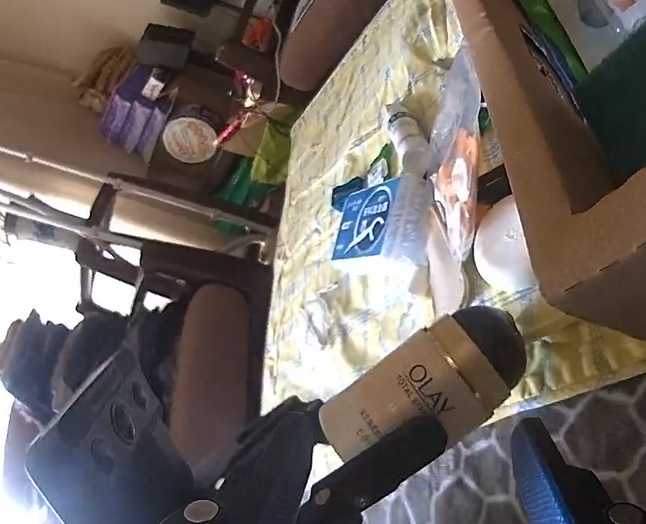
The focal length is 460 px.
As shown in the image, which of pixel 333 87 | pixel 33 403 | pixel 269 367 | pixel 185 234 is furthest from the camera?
pixel 185 234

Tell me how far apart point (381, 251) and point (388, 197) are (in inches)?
1.44

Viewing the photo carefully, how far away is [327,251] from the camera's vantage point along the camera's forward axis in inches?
17.45

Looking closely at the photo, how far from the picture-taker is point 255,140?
1.501 metres

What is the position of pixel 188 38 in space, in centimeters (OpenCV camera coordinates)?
(-58.7, -91.5, 170.2)

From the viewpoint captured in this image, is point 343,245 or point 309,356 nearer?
point 343,245

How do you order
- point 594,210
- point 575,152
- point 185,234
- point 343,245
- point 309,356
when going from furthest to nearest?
point 185,234
point 309,356
point 343,245
point 575,152
point 594,210

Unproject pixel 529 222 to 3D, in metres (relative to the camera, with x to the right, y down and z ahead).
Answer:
(0.044, -0.009, 0.092)

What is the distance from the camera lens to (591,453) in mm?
142

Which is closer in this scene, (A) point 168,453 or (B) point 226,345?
(A) point 168,453

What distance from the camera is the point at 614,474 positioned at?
0.426 feet

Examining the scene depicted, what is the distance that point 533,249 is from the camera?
8.8 cm

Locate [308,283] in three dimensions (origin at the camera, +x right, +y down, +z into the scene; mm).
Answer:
(-15, 21, 465)

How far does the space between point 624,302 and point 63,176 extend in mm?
2004

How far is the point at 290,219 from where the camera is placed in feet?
1.859

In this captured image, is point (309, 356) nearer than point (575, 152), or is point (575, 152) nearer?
point (575, 152)

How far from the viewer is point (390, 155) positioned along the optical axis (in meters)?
0.375

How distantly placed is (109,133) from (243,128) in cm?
84.1

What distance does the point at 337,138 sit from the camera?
0.519 metres

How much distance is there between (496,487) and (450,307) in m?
0.099

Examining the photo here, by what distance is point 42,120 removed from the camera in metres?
1.760

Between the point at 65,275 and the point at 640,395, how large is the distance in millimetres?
1727

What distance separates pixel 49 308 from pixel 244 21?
114.9 centimetres
